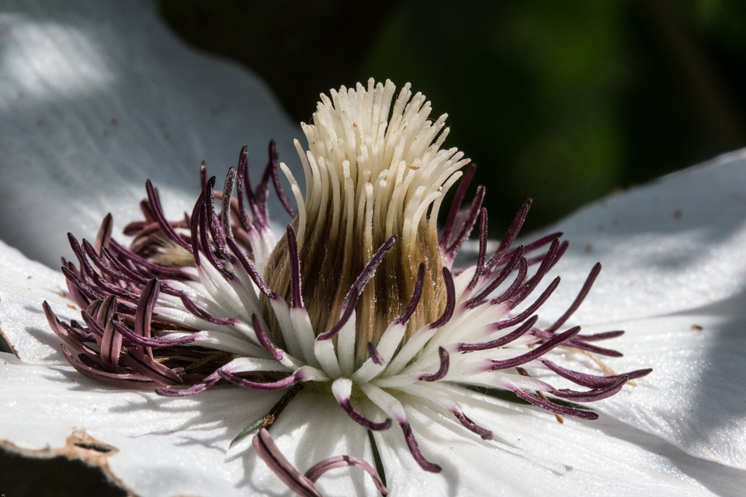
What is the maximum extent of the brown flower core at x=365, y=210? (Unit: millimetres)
Estimated 16 millimetres.

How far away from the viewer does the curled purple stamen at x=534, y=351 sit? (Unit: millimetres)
Somewhere near 79 millimetres.

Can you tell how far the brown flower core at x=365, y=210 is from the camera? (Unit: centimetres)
Approximately 8.2 centimetres.

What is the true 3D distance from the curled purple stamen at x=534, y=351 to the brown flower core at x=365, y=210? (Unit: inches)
Estimated: 0.5 inches.

